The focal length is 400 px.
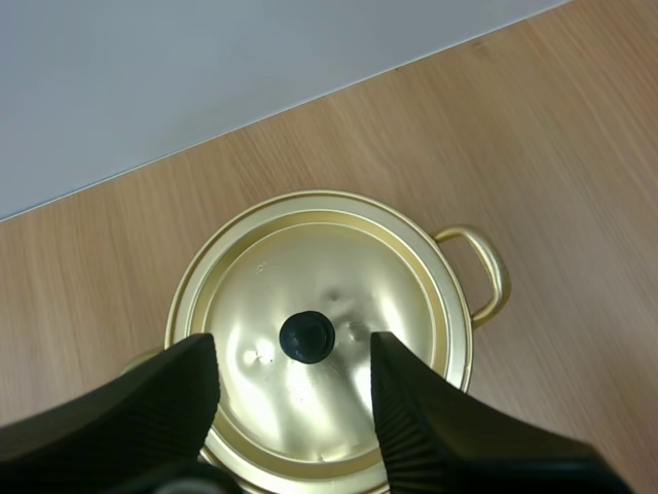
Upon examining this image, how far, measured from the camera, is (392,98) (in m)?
0.328

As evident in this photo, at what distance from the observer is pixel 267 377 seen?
0.219 m

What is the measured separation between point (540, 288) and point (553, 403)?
0.077 m

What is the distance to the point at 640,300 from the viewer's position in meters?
0.272

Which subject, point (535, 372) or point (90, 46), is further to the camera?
point (535, 372)

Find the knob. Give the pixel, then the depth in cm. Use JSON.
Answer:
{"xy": [307, 338], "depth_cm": 19.8}

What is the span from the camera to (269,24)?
0.813 ft

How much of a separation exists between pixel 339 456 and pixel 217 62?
0.249m

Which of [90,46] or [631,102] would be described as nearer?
[90,46]

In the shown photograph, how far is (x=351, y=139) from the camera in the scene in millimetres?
322

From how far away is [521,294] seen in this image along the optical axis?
281 millimetres

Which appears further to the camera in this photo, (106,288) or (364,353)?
(106,288)

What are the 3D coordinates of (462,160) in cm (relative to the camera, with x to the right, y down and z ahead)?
(9.7, -6.7, 30.9)

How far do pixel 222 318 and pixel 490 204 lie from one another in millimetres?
207

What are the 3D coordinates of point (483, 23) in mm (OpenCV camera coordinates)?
(120, -181, 322)

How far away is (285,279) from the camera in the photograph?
0.771ft

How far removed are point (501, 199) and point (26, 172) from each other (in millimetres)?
350

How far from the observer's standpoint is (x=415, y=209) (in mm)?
303

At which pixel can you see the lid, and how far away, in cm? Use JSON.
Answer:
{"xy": [339, 269], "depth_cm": 23.2}
